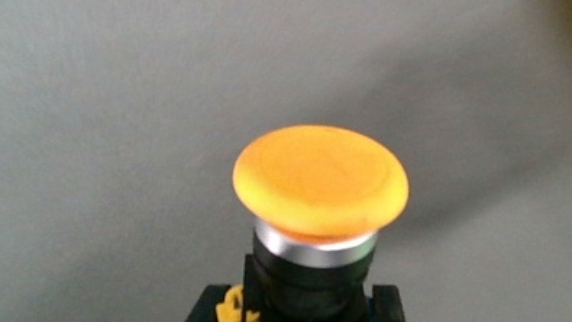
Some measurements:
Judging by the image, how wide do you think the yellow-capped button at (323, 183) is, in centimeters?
3.8 cm
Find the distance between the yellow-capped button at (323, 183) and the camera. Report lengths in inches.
4.6 in
